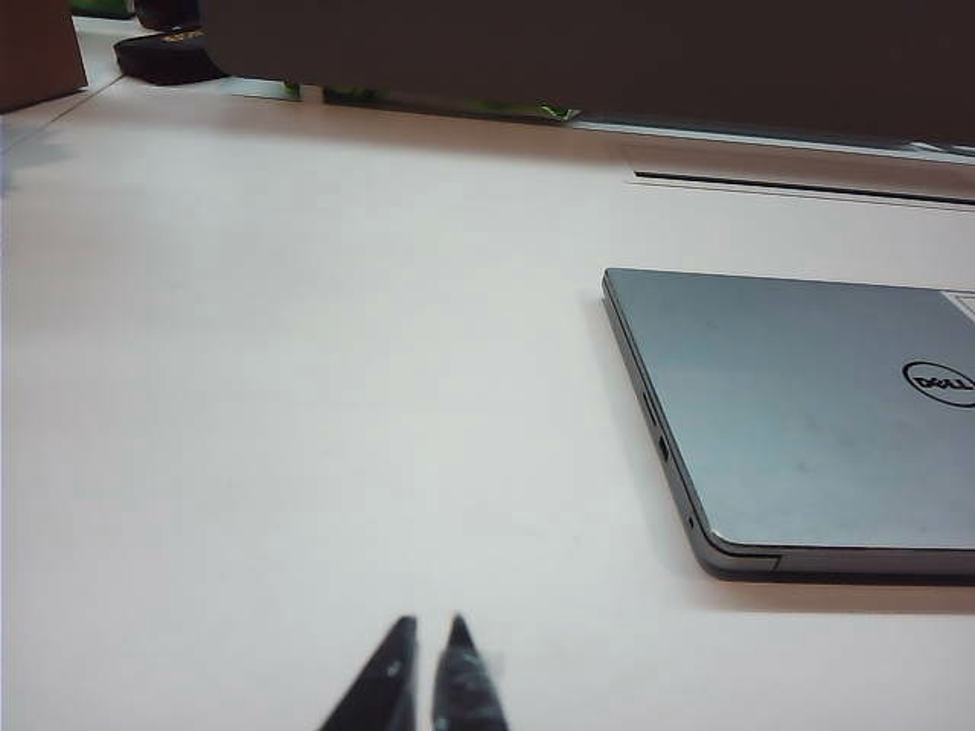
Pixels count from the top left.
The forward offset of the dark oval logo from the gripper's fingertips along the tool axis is 255 mm.
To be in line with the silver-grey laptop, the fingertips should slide 158 mm to the right.
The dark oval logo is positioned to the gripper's right.
